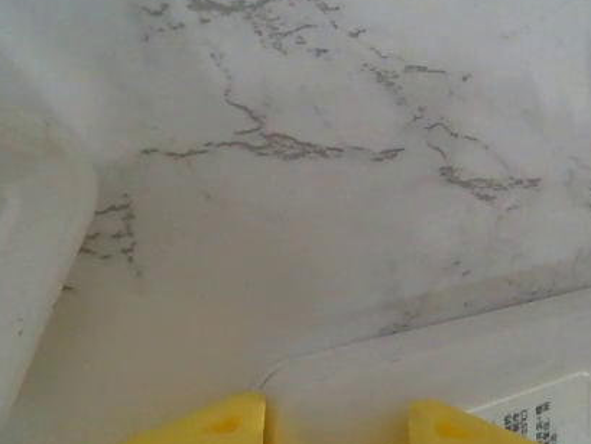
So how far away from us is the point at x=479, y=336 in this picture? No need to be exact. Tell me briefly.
That's 0.10 metres.
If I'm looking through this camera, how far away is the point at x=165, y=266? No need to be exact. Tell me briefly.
The depth is 0.09 metres.
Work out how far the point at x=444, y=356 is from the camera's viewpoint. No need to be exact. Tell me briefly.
0.10 metres from the camera.
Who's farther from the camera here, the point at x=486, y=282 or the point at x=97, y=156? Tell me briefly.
The point at x=486, y=282, it's more distant.
